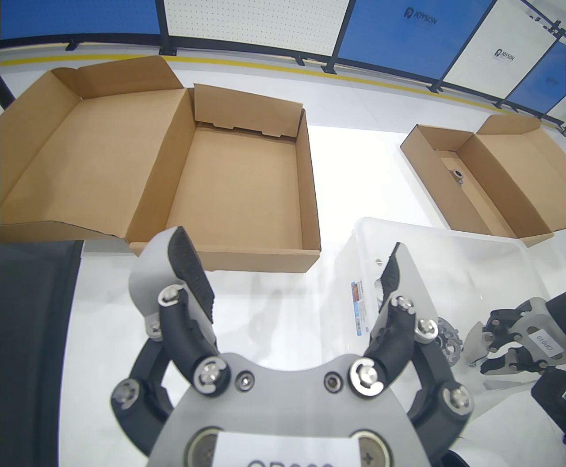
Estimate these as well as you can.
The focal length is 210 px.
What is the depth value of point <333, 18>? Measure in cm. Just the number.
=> 140.1
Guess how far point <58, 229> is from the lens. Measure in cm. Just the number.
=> 21.4
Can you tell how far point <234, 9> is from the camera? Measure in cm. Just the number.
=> 127.3
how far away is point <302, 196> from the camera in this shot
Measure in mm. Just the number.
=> 360
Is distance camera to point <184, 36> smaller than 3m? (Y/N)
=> Y.
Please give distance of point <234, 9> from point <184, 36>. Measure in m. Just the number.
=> 0.396
